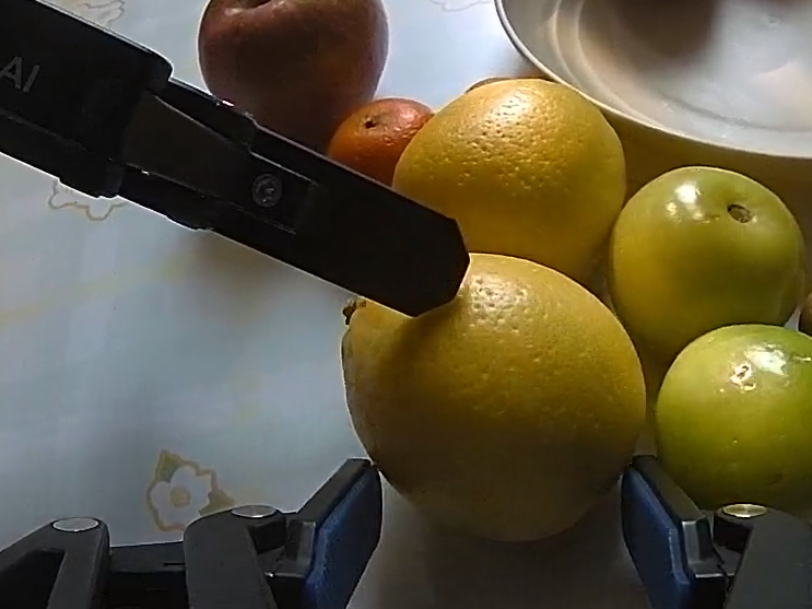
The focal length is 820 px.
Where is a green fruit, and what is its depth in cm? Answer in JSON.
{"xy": [768, 418], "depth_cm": 12.4}
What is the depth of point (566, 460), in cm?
12.5
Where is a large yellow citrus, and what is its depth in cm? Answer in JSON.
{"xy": [519, 162], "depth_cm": 18.6}
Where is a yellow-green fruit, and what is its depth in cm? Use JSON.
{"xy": [501, 403], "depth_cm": 12.2}
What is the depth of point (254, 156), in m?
0.12
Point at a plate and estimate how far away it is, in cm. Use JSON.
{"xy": [787, 62], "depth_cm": 26.6}
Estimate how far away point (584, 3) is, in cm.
30.0
